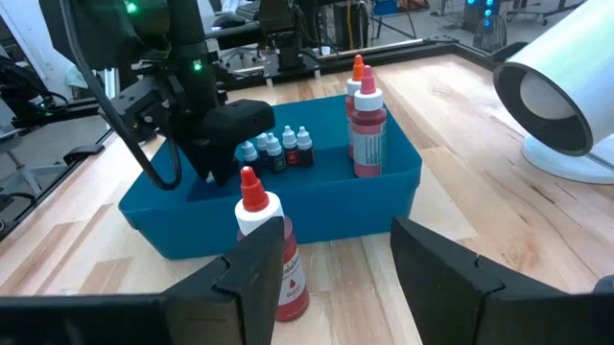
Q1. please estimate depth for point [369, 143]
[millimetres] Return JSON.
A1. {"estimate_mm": 316}

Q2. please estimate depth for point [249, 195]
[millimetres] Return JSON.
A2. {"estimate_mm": 175}

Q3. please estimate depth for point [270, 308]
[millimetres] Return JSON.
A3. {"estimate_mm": 84}

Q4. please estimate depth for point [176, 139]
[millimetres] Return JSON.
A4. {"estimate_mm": 307}

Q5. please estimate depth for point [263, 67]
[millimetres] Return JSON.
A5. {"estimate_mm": 751}

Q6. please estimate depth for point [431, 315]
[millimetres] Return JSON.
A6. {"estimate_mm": 79}

